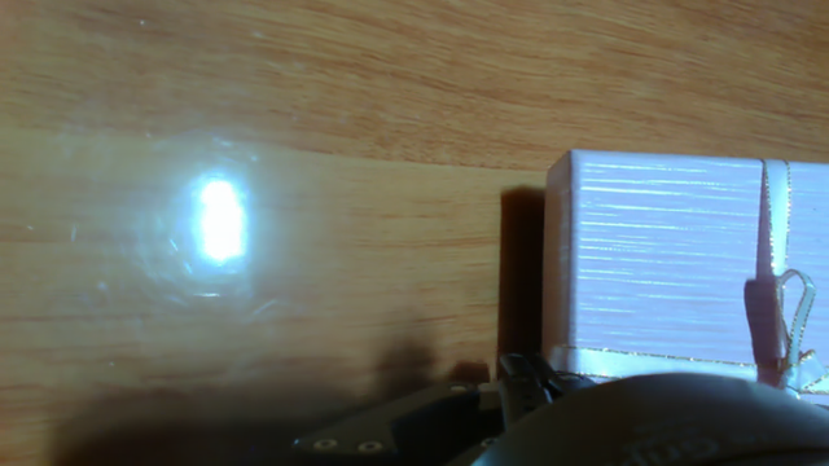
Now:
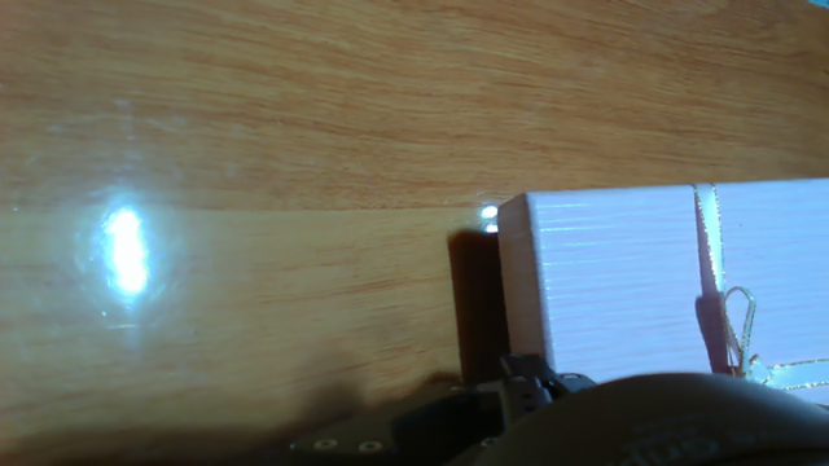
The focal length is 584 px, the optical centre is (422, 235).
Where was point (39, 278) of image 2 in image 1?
[167, 202]
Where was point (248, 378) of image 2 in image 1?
[343, 316]
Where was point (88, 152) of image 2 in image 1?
[216, 89]
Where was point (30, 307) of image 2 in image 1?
[157, 227]
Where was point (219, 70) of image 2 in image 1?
[337, 20]
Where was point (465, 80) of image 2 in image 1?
[574, 45]
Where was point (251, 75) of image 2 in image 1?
[366, 27]
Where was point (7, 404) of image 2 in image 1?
[131, 312]
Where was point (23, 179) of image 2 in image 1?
[158, 109]
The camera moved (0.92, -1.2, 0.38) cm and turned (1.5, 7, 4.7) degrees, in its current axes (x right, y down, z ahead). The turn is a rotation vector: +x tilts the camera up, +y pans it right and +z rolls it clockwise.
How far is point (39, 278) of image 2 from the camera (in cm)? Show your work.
Match in image 1: (167, 202)
Lens distortion: small
Corrected for the turn = (167, 202) rotated by (-1.5, -7, -4.7) degrees = (76, 241)
Disparity in x = 76 - 39 = 37 px
Pixels from centre = 76 - 422 = -346 px
Depth = (focal length * move right - pixels from centre * move ahead) / disparity = (584 * 0.92 - (-346) * 0.38) / 37 = (537.28 - (-131.48)) / 37 = 668.76 / 37 = 18.1 cm
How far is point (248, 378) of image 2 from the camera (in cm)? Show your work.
Match in image 1: (343, 316)
Lens distortion: small
Corrected for the turn = (343, 316) rotated by (-1.5, -7, -4.7) degrees = (276, 343)
Disparity in y = 343 - 378 = -35 px
Pixels from centre = 343 - 235 = 108 px
Depth = (focal length * move down - pixels from centre * move ahead) / disparity = (584 * (-1.2) - 108 * 0.38) / (-35) = (-700.8 - 41.04) / (-35) = -741.84 / (-35) = 21.2 cm
